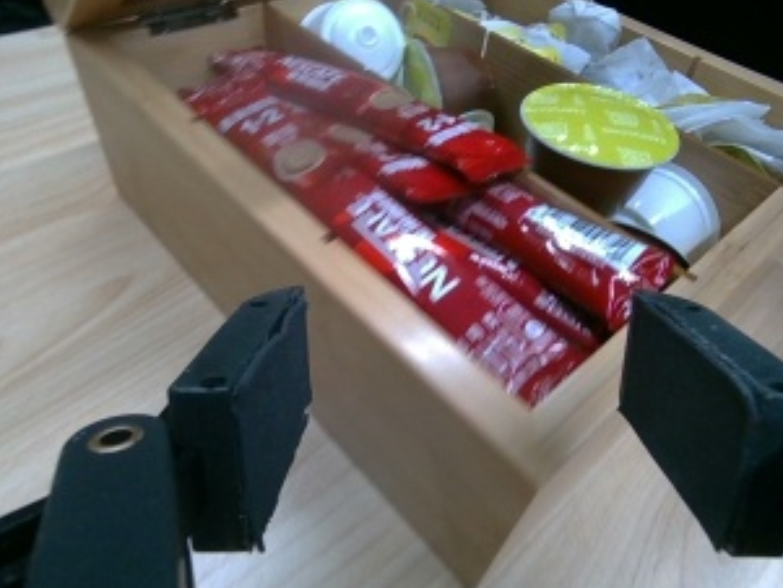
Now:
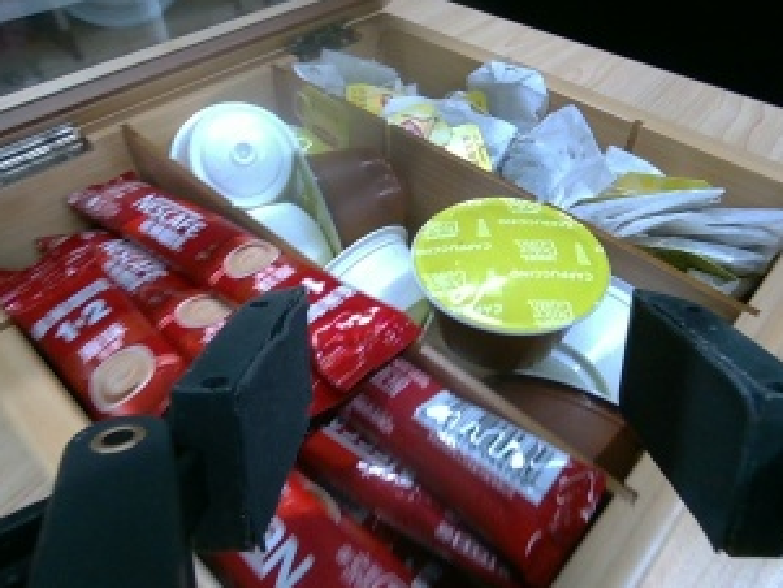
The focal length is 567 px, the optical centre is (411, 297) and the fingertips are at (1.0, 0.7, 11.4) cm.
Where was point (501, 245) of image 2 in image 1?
[594, 112]
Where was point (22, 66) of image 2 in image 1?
out of view
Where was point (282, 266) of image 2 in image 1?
[418, 105]
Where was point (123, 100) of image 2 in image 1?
out of view
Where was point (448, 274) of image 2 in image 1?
[552, 124]
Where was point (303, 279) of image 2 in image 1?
[437, 114]
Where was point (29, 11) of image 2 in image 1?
out of view
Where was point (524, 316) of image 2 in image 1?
[613, 156]
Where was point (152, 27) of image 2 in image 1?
out of view
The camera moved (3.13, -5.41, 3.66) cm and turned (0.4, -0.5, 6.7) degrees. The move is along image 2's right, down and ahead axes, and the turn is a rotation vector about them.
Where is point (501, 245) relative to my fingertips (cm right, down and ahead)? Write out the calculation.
Same point in image 1: (594, 112)
Lens distortion: small
With the camera's turn undone = (594, 112) rotated by (-0.4, 0.5, -6.7) degrees = (576, 96)
Disparity in y = 96 − 245 = -149 px
Pixels from centre = 96 − 297 = -201 px
Depth = (focal length × move down − pixels from centre × move ahead) ÷ disparity = (567 × (-5.41) − (-201) × 3.66) ÷ (-149) = (-3067.47 − (-735.66)) ÷ (-149) = -2331.81 ÷ (-149) = 15.6 cm
Right of the camera = (x − centre x) × depth ÷ focal length = (501 − 411) × 15.6 ÷ 567 = 2.5 cm
Down from the camera = (y − centre y) × depth ÷ focal length = (245 − 297) × 15.6 ÷ 567 = -1.4 cm
From the fingertips = (right, down, depth) − fingertips = (2.5, -1.4, 15.6) − (1.0, 0.7, 11.4) = (1.5, -2.1, 4.2) cm
If I closed now, would that point be between the fingertips? no
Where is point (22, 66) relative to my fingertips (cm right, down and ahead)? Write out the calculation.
Same point in image 1: out of view, so can't triangulate
Depth by eye ≈ 18.6 cm
Right of the camera ≈ -12.9 cm
Down from the camera ≈ -7.7 cm
From the fingertips = (right, down, depth) − fingertips = (-12.9, -7.7, 18.6) − (1.0, 0.7, 11.4) = (-13.9, -8.4, 7.2) cm
If I closed now, would that point be between the fingertips? no
